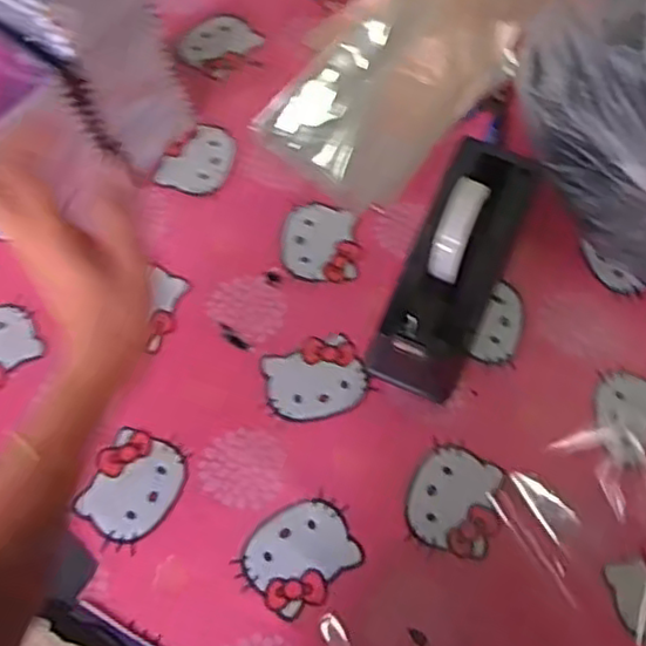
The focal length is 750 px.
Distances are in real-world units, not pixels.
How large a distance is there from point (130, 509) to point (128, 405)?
0.278 ft

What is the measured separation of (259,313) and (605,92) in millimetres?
350

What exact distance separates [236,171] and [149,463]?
287 millimetres

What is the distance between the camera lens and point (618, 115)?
564 millimetres

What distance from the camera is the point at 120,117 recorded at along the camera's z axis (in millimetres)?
691

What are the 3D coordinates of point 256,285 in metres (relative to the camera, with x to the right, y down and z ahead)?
(-0.057, -0.035, 0.696)

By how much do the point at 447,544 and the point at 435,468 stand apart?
0.060 m

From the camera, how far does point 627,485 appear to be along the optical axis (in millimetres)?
581

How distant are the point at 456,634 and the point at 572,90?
44.0cm

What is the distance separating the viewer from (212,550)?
2.008 feet

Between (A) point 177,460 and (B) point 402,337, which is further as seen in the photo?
(A) point 177,460

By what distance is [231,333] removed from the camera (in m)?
0.676

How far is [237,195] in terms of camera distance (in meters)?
0.738

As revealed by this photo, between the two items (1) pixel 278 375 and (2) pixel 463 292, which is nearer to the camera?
(2) pixel 463 292

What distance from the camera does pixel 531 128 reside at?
655mm

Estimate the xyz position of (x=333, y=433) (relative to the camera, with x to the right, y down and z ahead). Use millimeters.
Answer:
(12, 91, 637)

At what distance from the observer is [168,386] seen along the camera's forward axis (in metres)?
0.665

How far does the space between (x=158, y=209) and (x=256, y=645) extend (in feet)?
1.282

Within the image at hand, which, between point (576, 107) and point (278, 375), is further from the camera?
point (278, 375)

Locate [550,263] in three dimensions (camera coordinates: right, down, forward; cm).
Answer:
(21.3, -5.6, 67.2)

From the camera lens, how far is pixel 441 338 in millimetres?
575
